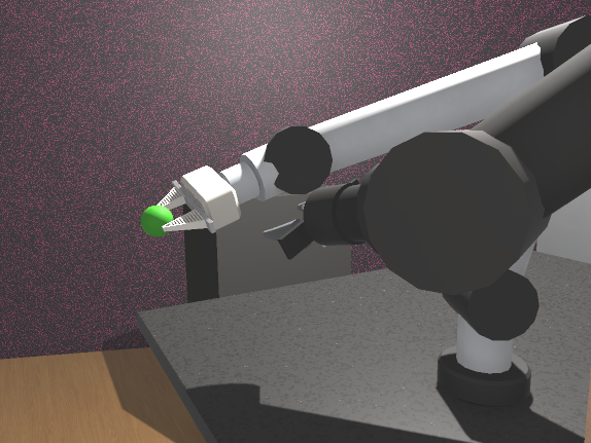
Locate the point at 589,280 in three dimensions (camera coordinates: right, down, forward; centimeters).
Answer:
(65.6, 13.1, 115.9)

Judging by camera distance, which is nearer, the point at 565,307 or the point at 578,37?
the point at 578,37

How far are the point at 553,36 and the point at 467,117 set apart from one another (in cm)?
12.7

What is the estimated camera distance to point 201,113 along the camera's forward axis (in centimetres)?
276.1

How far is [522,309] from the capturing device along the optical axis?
0.634m

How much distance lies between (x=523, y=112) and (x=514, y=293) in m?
0.354

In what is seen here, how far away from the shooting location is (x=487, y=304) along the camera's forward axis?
63.0cm

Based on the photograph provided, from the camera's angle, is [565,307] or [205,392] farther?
[565,307]

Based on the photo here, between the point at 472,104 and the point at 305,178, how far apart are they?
0.224 meters

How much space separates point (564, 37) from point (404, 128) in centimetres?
20.0

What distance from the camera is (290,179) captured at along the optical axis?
664 millimetres

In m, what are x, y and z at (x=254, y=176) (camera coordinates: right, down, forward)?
(-0.053, -0.059, 0.658)

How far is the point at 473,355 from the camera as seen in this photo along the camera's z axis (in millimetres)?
669

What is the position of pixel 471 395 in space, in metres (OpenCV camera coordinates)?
(0.221, 0.219, 0.653)

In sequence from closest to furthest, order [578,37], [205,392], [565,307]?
[578,37], [205,392], [565,307]

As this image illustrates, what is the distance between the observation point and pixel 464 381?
65.5cm

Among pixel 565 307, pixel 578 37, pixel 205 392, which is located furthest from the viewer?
pixel 565 307

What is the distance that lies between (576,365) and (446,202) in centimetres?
58.4

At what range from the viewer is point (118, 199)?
2.768 m

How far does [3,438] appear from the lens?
6.862 feet

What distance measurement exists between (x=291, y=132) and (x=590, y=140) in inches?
15.29

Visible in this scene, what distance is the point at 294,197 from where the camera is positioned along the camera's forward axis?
1.812 m
